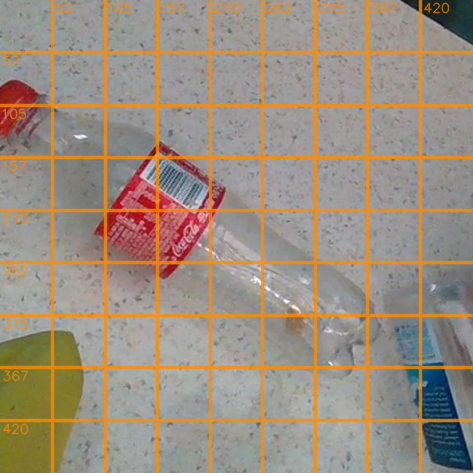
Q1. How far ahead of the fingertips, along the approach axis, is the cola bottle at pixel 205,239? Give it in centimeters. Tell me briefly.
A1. About 15.4 centimeters.

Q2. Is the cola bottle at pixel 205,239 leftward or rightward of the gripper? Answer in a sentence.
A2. It's left for the cola bottle at pixel 205,239.

